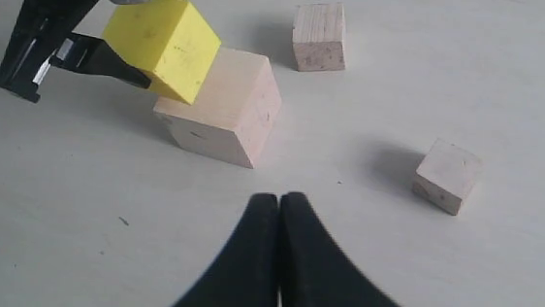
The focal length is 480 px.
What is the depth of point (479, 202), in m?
0.40
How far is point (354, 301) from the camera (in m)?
0.07
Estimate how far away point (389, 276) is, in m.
0.38
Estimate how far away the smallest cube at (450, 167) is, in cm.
40.1
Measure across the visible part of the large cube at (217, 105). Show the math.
Physical size ≈ 10.5 cm
Opposite edges: (203, 153), (234, 50)
Apparent size = sqrt((234 - 203)^2 + (153 - 50)^2) = 108 px
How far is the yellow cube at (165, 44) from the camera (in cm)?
33.8
